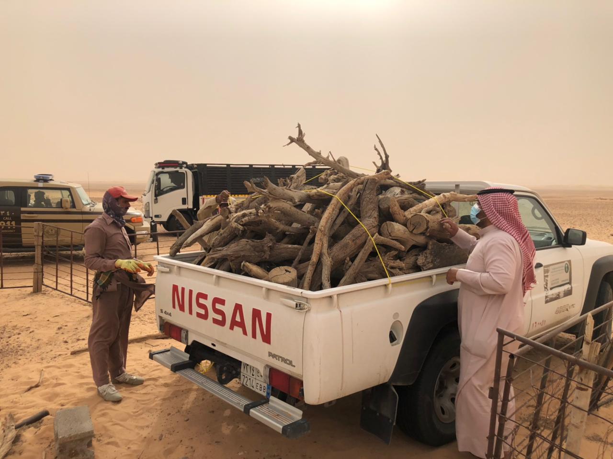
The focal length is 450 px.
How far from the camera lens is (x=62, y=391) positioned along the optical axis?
421 centimetres

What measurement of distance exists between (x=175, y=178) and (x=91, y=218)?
492cm

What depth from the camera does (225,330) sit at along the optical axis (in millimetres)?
3117

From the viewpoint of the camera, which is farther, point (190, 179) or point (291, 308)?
point (190, 179)

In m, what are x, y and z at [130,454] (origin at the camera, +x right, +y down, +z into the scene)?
(-1.27, 1.63, 3.27)

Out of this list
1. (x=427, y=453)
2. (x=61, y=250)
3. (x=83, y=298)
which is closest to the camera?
(x=427, y=453)

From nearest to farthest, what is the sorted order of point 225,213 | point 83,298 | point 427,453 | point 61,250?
point 427,453
point 225,213
point 83,298
point 61,250

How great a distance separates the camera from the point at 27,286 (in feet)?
25.6

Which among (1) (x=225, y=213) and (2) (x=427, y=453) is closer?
(2) (x=427, y=453)

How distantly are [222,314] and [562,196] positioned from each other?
7656 centimetres

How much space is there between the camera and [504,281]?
2922 mm

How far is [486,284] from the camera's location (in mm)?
2936

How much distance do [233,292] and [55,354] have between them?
10.9ft

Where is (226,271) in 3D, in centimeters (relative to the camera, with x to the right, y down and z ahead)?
(-60, 32, 339)

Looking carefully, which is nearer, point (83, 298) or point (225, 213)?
point (225, 213)

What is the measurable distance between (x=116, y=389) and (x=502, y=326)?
132 inches

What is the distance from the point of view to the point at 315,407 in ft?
12.8

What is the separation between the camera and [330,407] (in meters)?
3.86

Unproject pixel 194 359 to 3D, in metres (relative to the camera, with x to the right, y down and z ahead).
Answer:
(-0.91, 1.05, 3.68)

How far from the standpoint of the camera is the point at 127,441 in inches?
136

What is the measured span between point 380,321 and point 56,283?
7013 mm

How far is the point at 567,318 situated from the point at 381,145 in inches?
98.6

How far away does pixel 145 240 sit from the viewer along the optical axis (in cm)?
1105
